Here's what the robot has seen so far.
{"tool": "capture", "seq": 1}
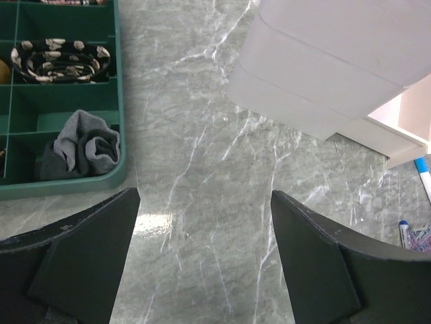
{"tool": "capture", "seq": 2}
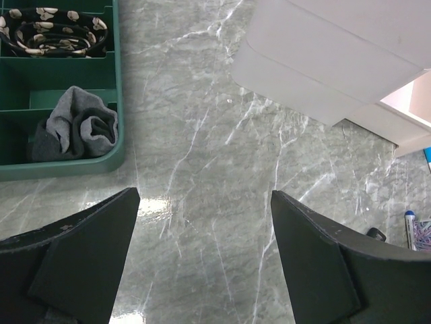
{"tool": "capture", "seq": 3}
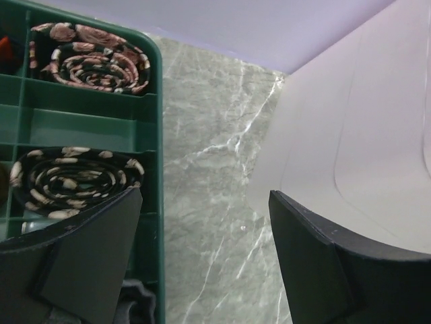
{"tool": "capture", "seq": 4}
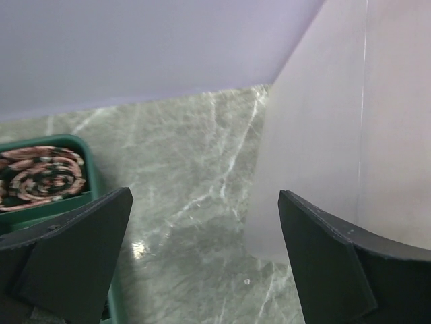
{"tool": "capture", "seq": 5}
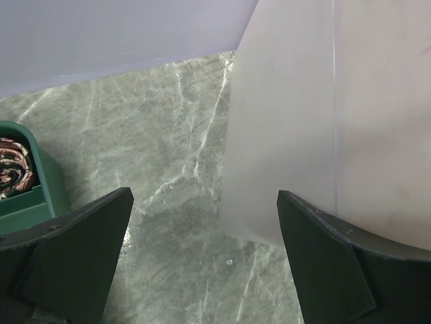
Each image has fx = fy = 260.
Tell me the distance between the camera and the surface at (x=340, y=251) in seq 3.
Relative to the camera, the surface at (x=340, y=251) in seq 3 sits at a depth of 68 mm.
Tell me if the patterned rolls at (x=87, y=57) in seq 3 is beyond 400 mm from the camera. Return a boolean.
false
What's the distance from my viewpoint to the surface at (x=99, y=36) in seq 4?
By my estimate, the surface at (x=99, y=36) in seq 4 is 270 mm from the camera.
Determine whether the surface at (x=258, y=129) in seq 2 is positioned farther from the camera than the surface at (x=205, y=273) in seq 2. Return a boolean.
true
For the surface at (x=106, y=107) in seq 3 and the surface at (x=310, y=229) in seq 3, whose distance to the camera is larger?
Of the surface at (x=106, y=107) in seq 3 and the surface at (x=310, y=229) in seq 3, the more distant from the viewpoint is the surface at (x=106, y=107) in seq 3.
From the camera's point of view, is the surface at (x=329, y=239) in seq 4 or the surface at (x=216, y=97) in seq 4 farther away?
Comparing the surface at (x=216, y=97) in seq 4 with the surface at (x=329, y=239) in seq 4, the object at greater depth is the surface at (x=216, y=97) in seq 4.
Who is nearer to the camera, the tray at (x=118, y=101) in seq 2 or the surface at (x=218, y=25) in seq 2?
When the tray at (x=118, y=101) in seq 2 and the surface at (x=218, y=25) in seq 2 are compared by distance to the camera, the closer is the tray at (x=118, y=101) in seq 2.
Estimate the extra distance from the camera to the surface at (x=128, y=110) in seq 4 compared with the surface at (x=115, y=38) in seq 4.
The surface at (x=128, y=110) in seq 4 is farther from the camera than the surface at (x=115, y=38) in seq 4 by 98 mm.
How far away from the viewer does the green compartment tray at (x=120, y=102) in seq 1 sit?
The green compartment tray at (x=120, y=102) in seq 1 has a depth from the camera of 290 mm.
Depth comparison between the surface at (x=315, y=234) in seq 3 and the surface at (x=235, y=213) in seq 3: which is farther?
Between the surface at (x=315, y=234) in seq 3 and the surface at (x=235, y=213) in seq 3, the more distant from the lens is the surface at (x=235, y=213) in seq 3.
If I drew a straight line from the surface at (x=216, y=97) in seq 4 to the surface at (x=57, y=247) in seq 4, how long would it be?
Straight-line distance, the surface at (x=216, y=97) in seq 4 to the surface at (x=57, y=247) in seq 4: 350 mm.
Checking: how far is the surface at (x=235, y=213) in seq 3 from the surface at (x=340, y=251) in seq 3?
The real-world distance between the surface at (x=235, y=213) in seq 3 and the surface at (x=340, y=251) in seq 3 is approximately 309 mm.
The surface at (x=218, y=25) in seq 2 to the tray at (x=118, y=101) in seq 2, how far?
The straight-line distance between the surface at (x=218, y=25) in seq 2 and the tray at (x=118, y=101) in seq 2 is 240 mm.
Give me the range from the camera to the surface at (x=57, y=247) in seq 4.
Looking through the camera, the surface at (x=57, y=247) in seq 4 is about 80 mm away.
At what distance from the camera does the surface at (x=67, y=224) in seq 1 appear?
The range from the camera to the surface at (x=67, y=224) in seq 1 is 90 mm.
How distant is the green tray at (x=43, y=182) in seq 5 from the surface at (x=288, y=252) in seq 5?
Measured in 3D, the distance from the surface at (x=288, y=252) in seq 5 to the green tray at (x=43, y=182) in seq 5 is 206 mm.
